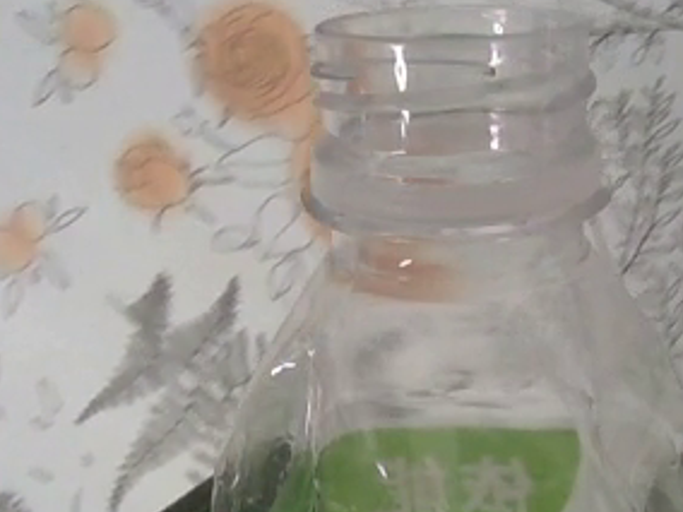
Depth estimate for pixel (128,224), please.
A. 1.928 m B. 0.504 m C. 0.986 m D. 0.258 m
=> D
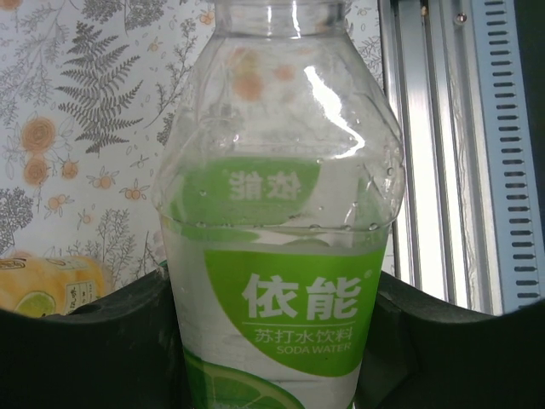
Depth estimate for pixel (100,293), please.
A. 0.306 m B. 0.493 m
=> A
